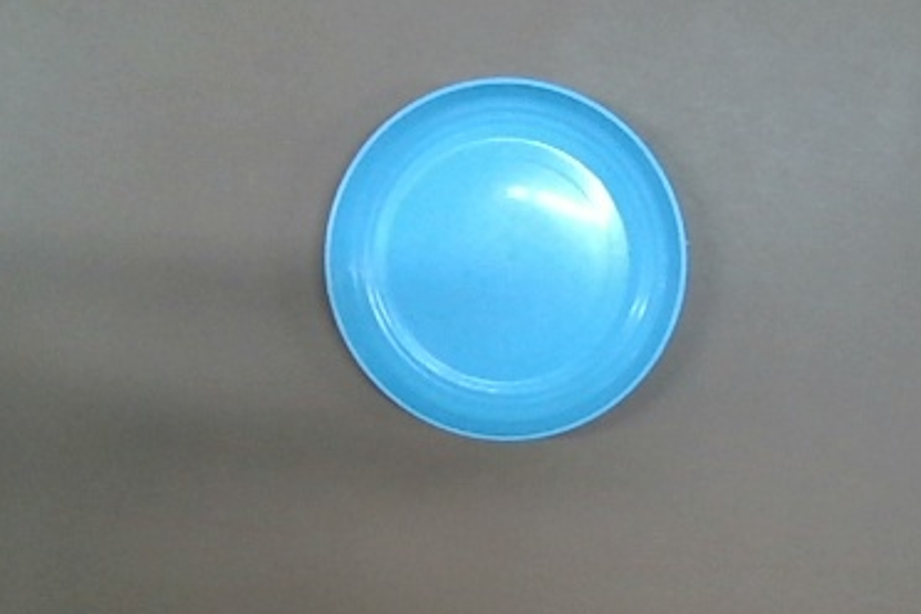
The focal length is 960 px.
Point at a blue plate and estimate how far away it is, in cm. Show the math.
Pixel: (503, 258)
Edges: (323, 261), (689, 261)
Apparent size = 689 − 323 = 366 px
Real size ≈ 20.0 cm
Distance = focal length × real size / apparent size = 960 × 20.0 / 366 = 52.5 cm
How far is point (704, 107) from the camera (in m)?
0.53
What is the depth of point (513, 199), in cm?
53.5
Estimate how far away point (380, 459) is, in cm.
56.9
